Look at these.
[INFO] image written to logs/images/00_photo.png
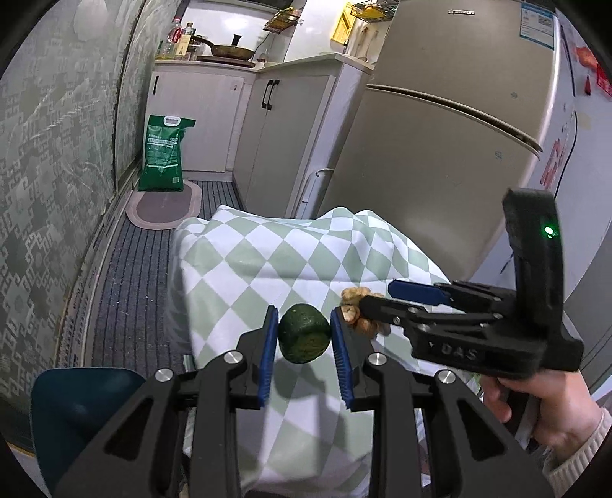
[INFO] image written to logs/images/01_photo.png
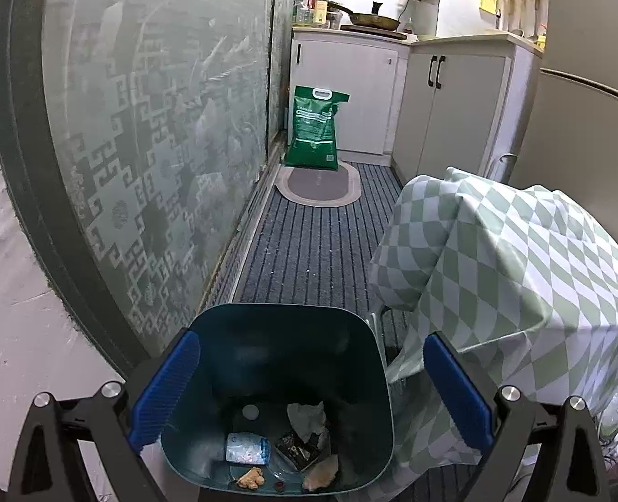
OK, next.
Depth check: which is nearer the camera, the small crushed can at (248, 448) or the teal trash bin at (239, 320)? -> teal trash bin
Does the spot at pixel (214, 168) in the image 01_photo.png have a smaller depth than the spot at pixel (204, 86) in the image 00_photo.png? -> Yes
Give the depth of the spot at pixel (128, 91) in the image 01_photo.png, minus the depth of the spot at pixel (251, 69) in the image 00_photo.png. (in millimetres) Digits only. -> -762
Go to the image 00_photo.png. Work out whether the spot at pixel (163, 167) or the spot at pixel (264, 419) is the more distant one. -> spot at pixel (163, 167)
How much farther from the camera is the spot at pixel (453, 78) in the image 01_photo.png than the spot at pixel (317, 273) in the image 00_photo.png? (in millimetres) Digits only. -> 490
